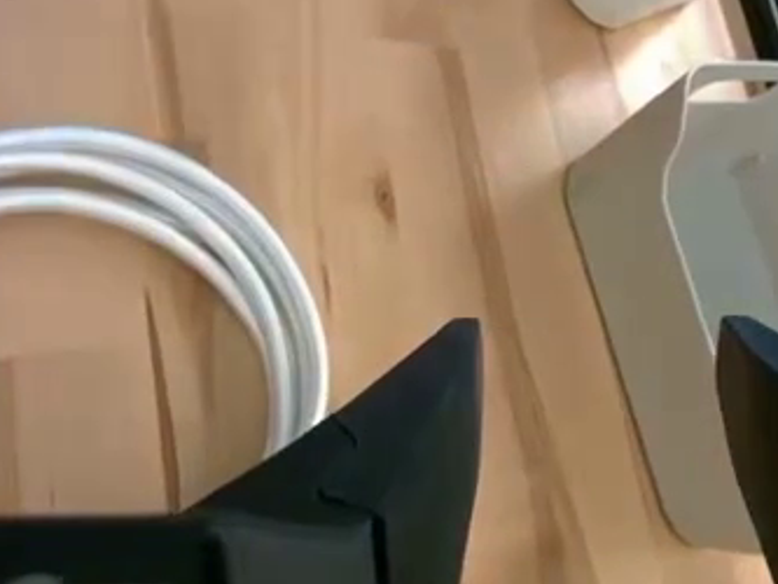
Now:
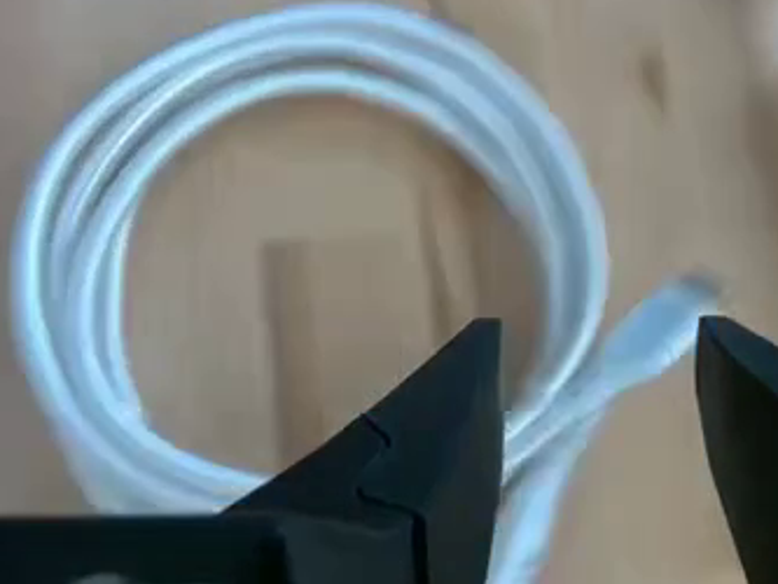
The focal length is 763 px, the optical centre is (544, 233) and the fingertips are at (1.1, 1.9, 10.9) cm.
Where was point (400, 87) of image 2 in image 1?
[131, 206]
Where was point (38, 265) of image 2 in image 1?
out of view
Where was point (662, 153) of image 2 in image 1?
[389, 267]
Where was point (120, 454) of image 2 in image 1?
out of view
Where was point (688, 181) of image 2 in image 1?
[412, 291]
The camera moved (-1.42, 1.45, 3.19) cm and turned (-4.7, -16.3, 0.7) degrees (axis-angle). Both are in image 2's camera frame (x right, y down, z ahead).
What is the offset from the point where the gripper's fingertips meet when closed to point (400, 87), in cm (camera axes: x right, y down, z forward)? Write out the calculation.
Same point in image 1: (131, 206)
Lens distortion: small
Corrected for the turn = (131, 206) rotated by (4.7, 16.3, -0.7) degrees = (378, 152)
Disparity in y = 152 − 87 = 65 px
Pixels from centre = 152 − 233 = -81 px
Depth = (focal length × move down − pixels from centre × move ahead) / disparity = (763 × 1.45 − (-81) × 3.19) / 65 = (1106.35 − (-258.39)) / 65 = 1364.74 / 65 = 21.0 cm
Right of the camera = (x − centre x) × depth / focal length = (400 − 544) × 21.0 / 763 = -4.0 cm
Down from the camera = (y − centre y) × depth / focal length = (87 − 233) × 21.0 / 763 = -4.0 cm
Offset = (right, down, depth) − fingertips = (-4.0, -4.0, 21.0) − (1.1, 1.9, 10.9) = (-5.1, -5.9, 10.1) cm
If I closed now, would that point be between the fingertips? no
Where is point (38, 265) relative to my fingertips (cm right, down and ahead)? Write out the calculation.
Same point in image 1: out of view, so can't triangulate
Estimated depth ≈ 16.2 cm
Right of the camera ≈ -10.9 cm
Down from the camera ≈ 0.7 cm
Offset = (right, down, depth) − fingertips = (-10.9, 0.7, 16.2) − (1.1, 1.9, 10.9) = (-12.0, -1.2, 5.3) cm
If I closed now, would that point be between the fingertips? no
